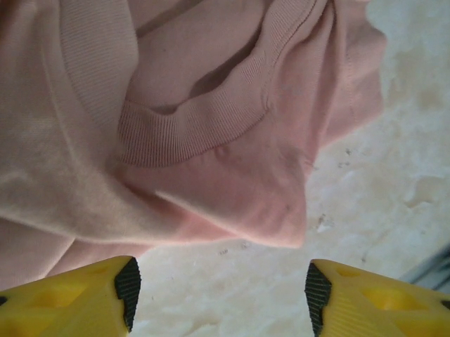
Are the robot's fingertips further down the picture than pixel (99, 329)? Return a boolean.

False

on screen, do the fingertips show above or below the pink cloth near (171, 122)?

Below

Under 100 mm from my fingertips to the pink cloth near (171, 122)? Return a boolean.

True

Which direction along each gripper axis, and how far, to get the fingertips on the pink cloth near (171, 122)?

Left: 21 mm, then up: 41 mm, then forward: 38 mm

